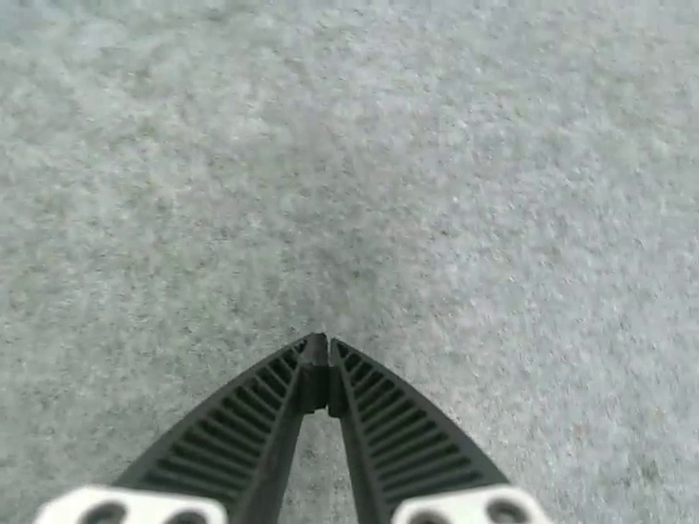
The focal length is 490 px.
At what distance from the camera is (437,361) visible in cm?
23.0

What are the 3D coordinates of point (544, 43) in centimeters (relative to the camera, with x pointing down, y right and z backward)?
(-14.2, 11.9, -32.0)

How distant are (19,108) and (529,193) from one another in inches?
9.63

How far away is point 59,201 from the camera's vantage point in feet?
0.596

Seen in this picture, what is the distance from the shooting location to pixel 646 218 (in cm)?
31.9

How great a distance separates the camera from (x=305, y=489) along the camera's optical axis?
192 mm

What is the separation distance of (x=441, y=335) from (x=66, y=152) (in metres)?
0.175

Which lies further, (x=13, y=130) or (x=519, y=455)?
(x=519, y=455)

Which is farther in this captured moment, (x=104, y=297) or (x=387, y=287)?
(x=387, y=287)

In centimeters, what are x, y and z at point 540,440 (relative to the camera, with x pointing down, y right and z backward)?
(8.8, 8.8, -24.3)

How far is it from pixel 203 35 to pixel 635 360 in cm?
28.4

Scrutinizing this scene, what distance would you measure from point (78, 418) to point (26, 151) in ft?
0.323

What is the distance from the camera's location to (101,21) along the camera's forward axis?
0.203m

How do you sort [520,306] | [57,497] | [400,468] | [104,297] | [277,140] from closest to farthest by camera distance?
1. [400,468]
2. [57,497]
3. [104,297]
4. [277,140]
5. [520,306]

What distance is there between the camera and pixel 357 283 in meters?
0.223

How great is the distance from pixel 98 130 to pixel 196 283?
71 mm

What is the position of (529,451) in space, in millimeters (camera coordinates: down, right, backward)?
(91, 82, -239)

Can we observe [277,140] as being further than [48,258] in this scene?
Yes

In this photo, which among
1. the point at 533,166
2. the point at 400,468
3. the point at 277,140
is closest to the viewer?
the point at 400,468

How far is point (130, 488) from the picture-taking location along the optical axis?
0.075m

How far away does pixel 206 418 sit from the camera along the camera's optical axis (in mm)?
92

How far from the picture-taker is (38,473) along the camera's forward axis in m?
0.159

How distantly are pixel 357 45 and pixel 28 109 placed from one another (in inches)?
5.98
